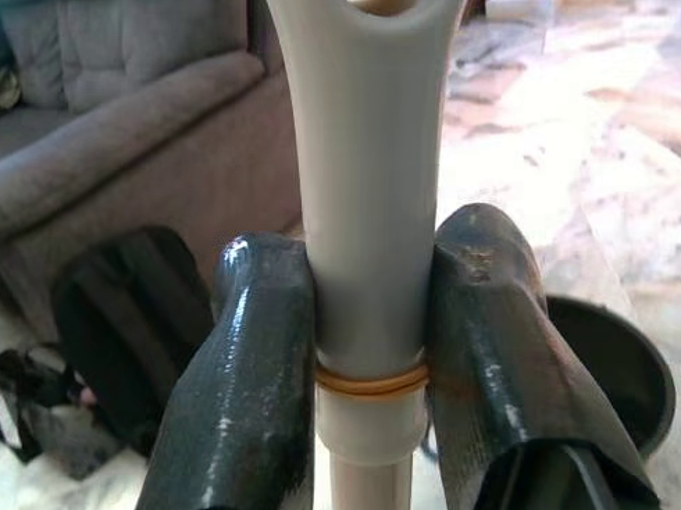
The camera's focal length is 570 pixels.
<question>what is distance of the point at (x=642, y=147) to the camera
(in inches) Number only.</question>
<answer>59.7</answer>
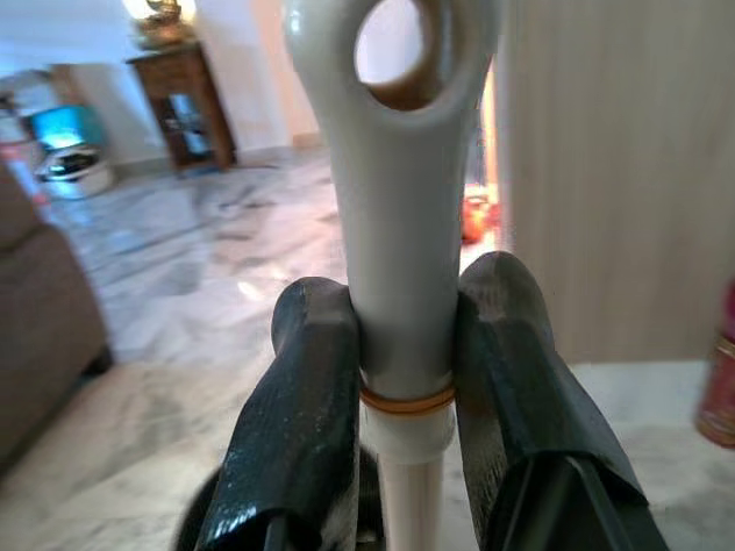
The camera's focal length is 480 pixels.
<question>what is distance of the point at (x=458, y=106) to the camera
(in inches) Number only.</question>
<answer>2.5</answer>
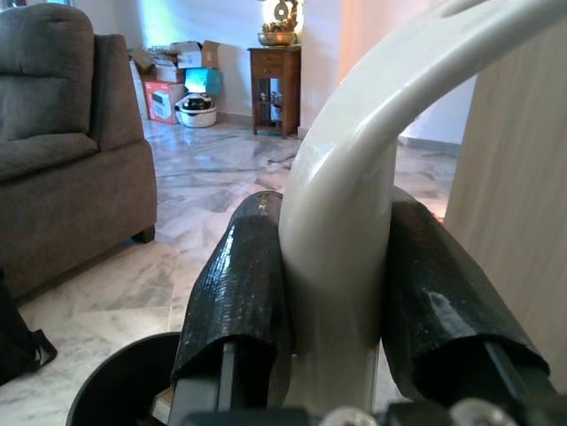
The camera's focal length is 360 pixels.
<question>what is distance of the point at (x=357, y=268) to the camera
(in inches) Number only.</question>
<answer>2.5</answer>
